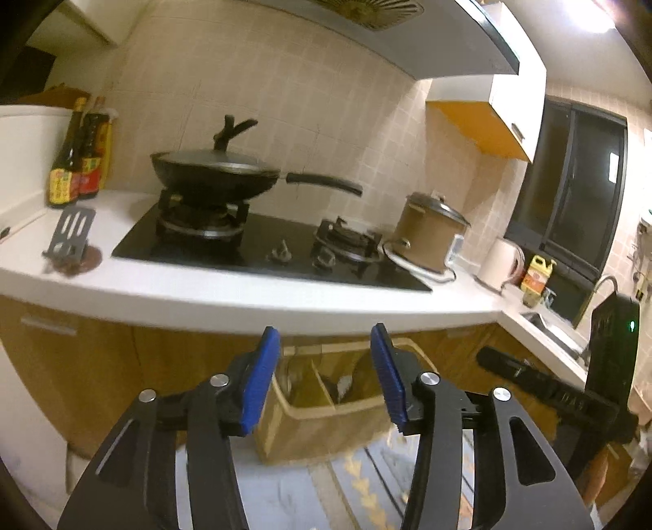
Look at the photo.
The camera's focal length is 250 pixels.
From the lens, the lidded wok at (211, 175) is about 396mm away.
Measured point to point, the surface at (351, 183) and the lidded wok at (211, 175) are 300mm apart.
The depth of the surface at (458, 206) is 1259mm.
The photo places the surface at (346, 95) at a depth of 763mm.
